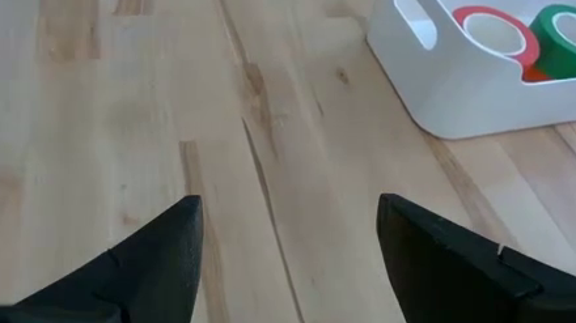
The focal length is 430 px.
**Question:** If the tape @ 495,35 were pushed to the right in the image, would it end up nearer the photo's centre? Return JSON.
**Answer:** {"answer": "no"}

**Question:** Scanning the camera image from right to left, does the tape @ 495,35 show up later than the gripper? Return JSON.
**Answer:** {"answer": "no"}

